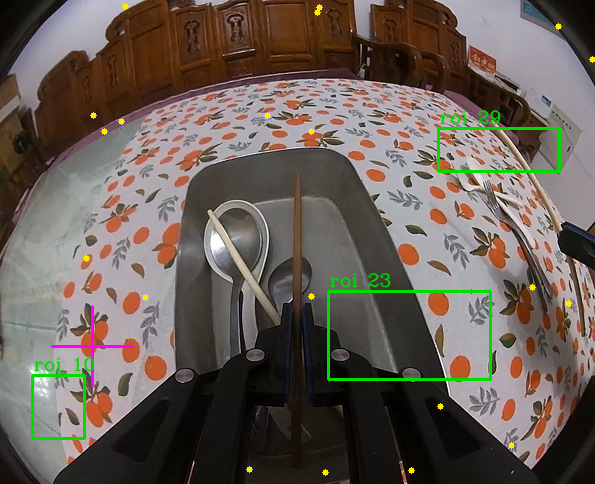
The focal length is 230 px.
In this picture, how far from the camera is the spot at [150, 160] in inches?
10.7 in
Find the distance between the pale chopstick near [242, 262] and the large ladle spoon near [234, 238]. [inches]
0.9 in
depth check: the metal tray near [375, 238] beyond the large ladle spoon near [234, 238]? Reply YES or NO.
NO
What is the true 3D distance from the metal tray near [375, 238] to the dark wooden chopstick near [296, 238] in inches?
2.1 in
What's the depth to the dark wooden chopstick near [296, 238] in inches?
6.2 in
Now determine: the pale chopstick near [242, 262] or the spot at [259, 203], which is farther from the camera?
The spot at [259, 203]
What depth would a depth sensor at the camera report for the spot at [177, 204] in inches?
8.4 in
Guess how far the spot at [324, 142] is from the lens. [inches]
10.5 in
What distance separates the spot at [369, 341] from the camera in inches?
5.5 in
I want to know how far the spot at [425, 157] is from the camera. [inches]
10.1 in
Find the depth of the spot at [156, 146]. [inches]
11.7 in
